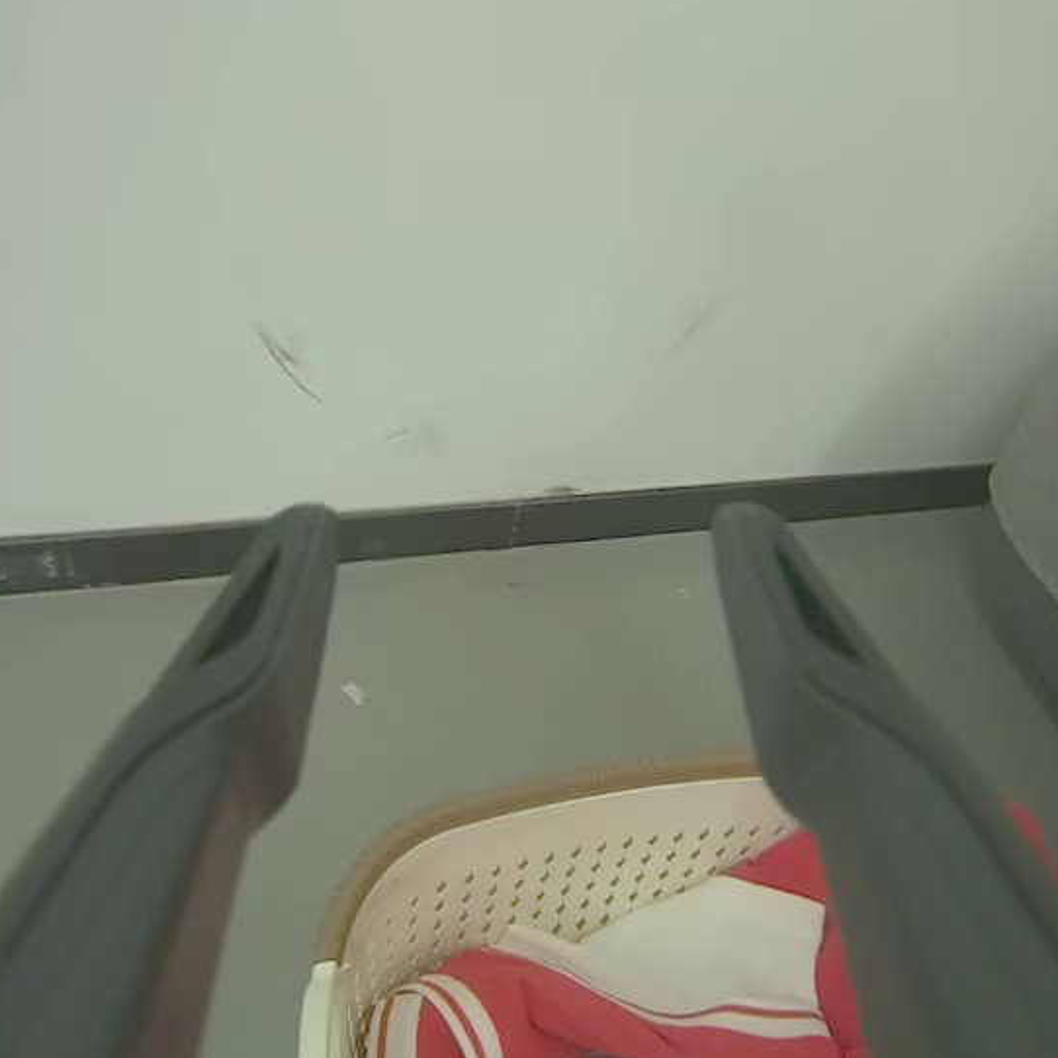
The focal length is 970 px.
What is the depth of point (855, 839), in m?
0.074
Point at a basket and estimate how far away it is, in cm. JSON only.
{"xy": [556, 853], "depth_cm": 41.0}
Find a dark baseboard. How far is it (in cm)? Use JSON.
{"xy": [147, 556], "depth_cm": 63.3}
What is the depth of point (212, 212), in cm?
49.7
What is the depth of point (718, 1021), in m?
0.392
